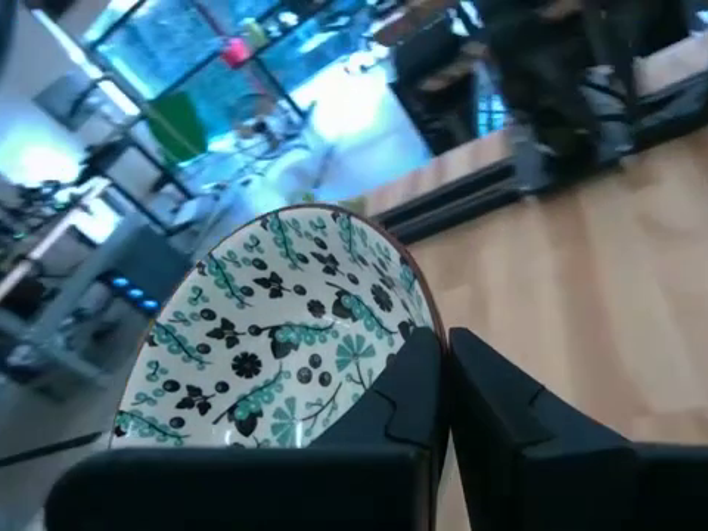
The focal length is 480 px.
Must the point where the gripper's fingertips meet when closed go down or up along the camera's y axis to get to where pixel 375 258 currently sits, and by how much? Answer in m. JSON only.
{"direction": "up", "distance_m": 0.022}

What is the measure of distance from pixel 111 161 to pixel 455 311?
412.8 centimetres

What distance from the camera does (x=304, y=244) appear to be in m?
0.148

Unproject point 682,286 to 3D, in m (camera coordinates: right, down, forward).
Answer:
(0.258, 0.017, 0.350)

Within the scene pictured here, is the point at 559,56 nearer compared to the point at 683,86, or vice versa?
the point at 559,56

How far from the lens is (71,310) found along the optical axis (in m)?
3.265

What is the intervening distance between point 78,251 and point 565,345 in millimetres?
3892

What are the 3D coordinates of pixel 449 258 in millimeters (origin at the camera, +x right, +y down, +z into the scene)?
(113, -8, 555)

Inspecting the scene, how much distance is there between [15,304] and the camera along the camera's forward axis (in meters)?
3.111

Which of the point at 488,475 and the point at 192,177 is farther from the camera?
the point at 192,177

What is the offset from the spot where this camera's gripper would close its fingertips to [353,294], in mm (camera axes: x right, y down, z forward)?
(-21, -11, 40)

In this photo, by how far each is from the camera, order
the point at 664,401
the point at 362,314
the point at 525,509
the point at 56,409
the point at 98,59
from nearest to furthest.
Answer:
1. the point at 525,509
2. the point at 362,314
3. the point at 664,401
4. the point at 56,409
5. the point at 98,59

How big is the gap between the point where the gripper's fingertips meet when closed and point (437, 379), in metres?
0.031

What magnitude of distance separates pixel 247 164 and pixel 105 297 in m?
1.635

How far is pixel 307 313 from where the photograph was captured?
0.159 metres

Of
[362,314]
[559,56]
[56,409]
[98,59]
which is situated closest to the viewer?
[362,314]

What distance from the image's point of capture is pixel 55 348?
313.4 cm

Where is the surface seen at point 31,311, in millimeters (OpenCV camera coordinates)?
(-2002, 291, 3165)

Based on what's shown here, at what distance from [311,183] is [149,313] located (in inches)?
57.91

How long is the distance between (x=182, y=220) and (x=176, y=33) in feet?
5.145

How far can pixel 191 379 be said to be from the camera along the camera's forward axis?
0.161m

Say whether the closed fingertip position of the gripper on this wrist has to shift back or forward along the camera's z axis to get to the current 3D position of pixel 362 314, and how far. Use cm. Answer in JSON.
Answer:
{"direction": "forward", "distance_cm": 4.0}

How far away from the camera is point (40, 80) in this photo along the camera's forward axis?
3837 millimetres

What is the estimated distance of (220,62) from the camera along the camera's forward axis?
14.073 feet

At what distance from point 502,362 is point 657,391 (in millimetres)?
300

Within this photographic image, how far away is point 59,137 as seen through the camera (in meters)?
3.896

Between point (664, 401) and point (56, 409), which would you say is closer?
point (664, 401)
